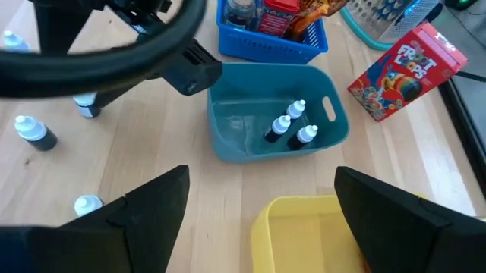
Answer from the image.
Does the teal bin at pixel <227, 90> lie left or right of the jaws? I'd say left.
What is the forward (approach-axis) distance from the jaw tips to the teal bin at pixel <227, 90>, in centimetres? 20.0 cm ahead.
